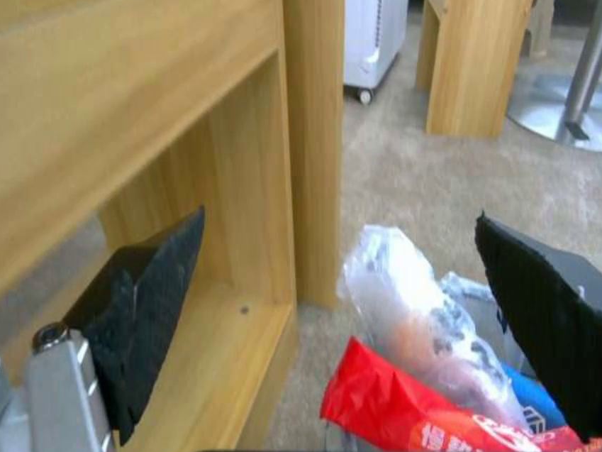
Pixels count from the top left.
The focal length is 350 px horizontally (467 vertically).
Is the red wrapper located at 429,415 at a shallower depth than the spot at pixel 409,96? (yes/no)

Yes.

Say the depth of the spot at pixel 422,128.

117.8 centimeters.

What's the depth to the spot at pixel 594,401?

7.4 centimeters.

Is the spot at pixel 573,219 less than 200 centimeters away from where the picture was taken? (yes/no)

Yes.

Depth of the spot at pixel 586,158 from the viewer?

98.4 centimeters.

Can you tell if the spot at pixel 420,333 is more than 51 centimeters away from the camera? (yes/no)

No.

